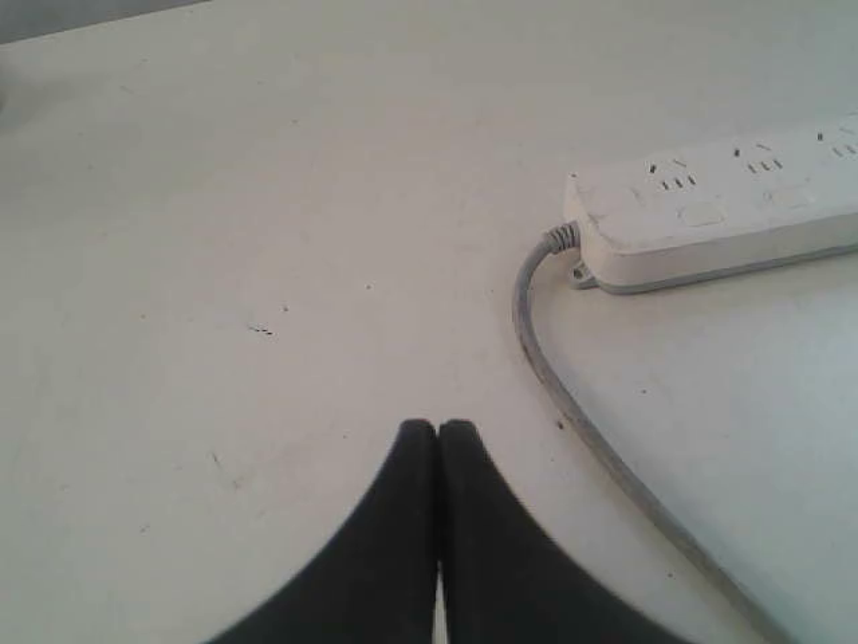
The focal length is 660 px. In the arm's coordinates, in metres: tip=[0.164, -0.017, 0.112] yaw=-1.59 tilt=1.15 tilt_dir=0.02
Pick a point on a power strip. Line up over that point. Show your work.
Power strip: at (719, 208)
Going straight down, the gripper lands: below the image
Gap right in the image: about 0.122 m
Gap up in the image: about 0.172 m
Image right, in the arm's axes = (cos(yaw), sin(yaw)) = (cos(-1.59), sin(-1.59)) = (-0.019, -1.000)
Image up, in the arm's axes = (-sin(yaw), cos(yaw)) = (1.000, -0.019)
Move = gap right * image right + gap up * image up = 0.122 * (-0.019, -1.000) + 0.172 * (1.000, -0.019) = (0.170, -0.125) m
Goal = tip + move = (0.164, -0.017) + (0.170, -0.125) = (0.334, -0.142) m
Distance to move = sqrt(0.170^2 + (-0.125)^2) = 0.211 m
Lined up before moving (within 0.02 m)? 0.211 >= 0.02, so no
